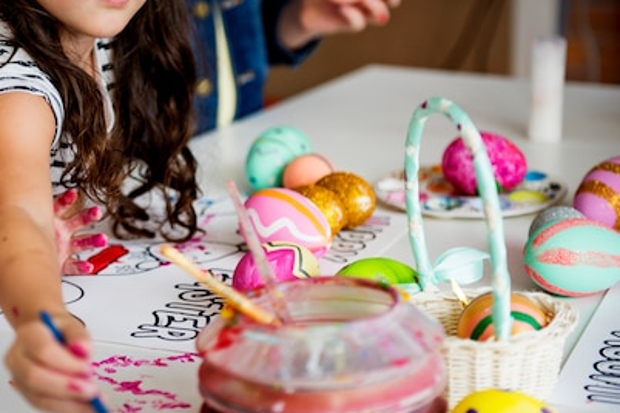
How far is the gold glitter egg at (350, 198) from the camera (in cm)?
131.8
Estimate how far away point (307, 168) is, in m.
1.42
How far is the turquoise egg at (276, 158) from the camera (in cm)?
145.9
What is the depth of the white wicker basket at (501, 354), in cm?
85.2
